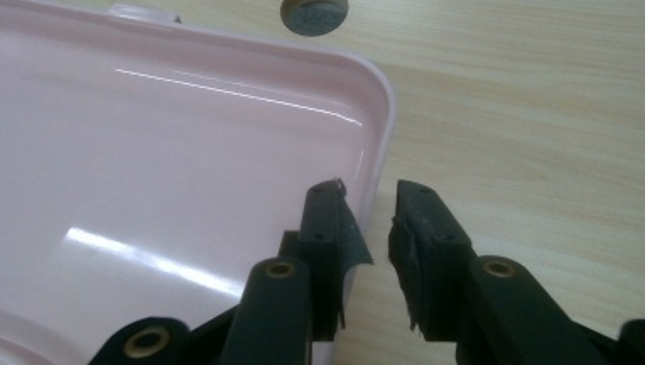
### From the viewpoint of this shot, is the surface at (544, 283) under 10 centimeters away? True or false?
False

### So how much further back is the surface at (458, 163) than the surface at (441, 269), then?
15.2 centimeters

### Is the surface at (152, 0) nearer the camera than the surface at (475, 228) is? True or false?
False

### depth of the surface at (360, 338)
20.2 centimeters

